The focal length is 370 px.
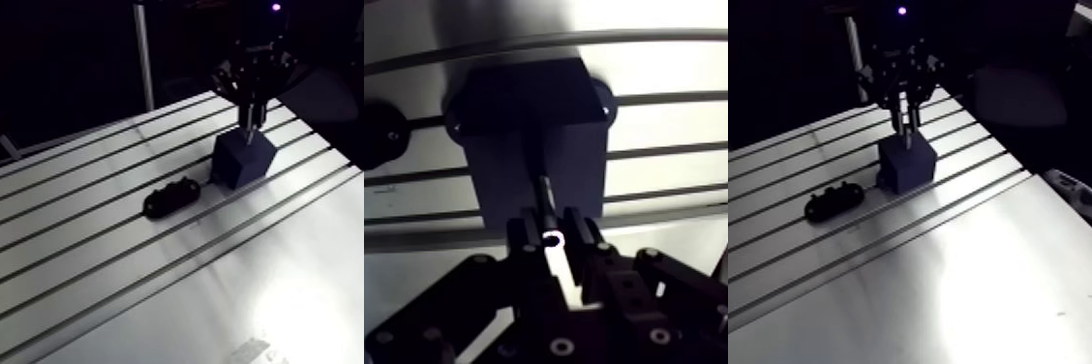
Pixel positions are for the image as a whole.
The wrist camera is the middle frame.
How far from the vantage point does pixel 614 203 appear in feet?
1.091

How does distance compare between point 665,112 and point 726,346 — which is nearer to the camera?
point 726,346

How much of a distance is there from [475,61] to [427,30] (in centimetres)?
3.7

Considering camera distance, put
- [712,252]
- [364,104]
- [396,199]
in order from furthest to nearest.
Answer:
[712,252]
[396,199]
[364,104]

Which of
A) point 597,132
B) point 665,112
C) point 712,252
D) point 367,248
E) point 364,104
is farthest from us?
point 712,252

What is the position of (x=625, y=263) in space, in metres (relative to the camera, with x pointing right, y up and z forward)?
(0.029, -0.029, 0.131)

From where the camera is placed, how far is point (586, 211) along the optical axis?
22.5 cm

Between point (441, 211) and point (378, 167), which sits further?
point (441, 211)

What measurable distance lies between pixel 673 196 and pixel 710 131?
7.6 centimetres

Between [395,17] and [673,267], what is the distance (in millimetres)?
203

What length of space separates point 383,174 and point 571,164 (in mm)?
167

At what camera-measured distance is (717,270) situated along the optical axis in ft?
1.392

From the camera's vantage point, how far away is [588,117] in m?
0.183

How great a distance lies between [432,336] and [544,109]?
0.130 meters

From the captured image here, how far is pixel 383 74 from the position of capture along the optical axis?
0.224 m

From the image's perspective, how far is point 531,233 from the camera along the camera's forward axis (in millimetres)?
152

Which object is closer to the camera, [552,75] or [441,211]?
[552,75]

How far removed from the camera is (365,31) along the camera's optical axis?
200 mm

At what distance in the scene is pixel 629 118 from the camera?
0.882 ft

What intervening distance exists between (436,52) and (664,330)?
21.1 centimetres

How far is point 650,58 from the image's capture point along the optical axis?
0.774 feet

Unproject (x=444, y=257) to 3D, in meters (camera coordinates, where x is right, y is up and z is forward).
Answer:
(-0.097, -0.074, 0.346)

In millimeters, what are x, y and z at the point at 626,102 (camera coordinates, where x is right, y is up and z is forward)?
(60, 58, 263)
